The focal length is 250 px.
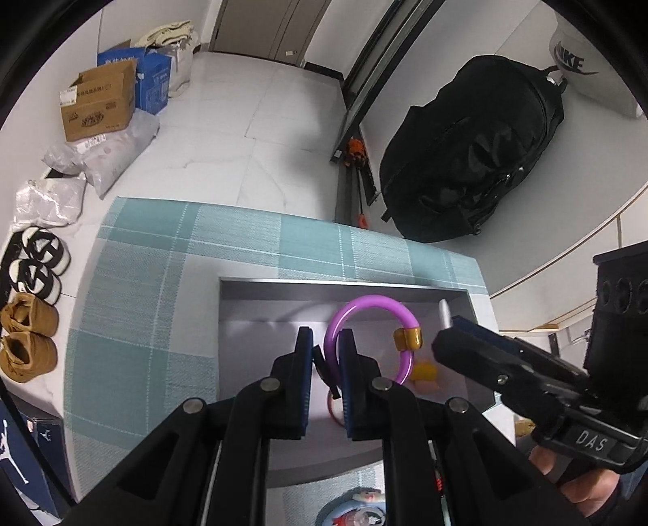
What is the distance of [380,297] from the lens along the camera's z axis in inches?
4.71

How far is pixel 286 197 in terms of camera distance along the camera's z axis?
813 millimetres

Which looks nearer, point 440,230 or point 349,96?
point 440,230

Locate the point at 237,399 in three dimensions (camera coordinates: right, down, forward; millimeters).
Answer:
(-27, 39, 69)

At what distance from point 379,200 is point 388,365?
2.460ft

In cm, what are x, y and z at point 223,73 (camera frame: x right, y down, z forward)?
(-65.5, -132.8, 113.1)

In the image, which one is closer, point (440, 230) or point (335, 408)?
point (335, 408)

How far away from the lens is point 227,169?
0.772 meters

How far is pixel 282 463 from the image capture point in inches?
4.99

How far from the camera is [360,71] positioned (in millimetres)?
1420

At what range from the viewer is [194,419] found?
57 mm

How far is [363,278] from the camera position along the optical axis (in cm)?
22.5

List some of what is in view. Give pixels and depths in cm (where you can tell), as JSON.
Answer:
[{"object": "open grey box", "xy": [251, 308], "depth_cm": 14.4}, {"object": "purple bracelet", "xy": [371, 336]}]

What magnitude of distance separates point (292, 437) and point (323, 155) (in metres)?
1.102

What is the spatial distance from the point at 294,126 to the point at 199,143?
48.6 centimetres

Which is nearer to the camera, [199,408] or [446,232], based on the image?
[199,408]

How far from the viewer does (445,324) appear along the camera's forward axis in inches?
4.58

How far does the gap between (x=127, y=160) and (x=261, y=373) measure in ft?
2.869
